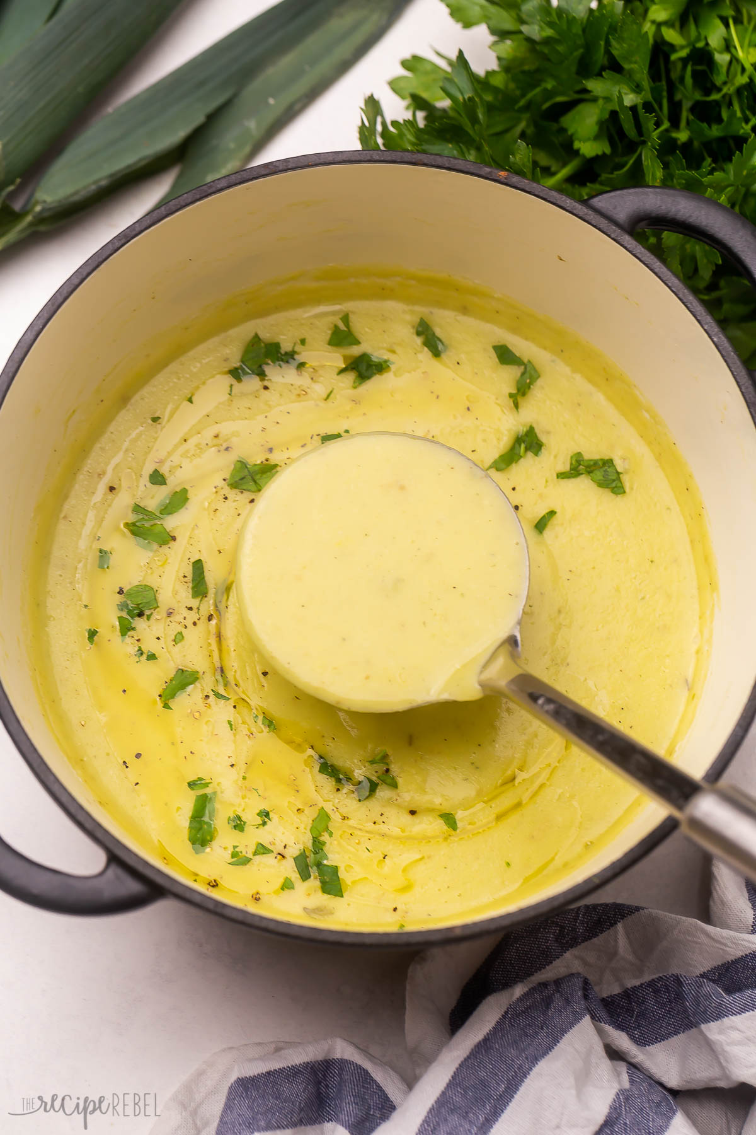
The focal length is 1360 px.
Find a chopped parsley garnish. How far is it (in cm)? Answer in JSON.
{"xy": [595, 472], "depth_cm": 43.3}
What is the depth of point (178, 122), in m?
0.45
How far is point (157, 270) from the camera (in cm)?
40.9
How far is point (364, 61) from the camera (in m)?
0.47
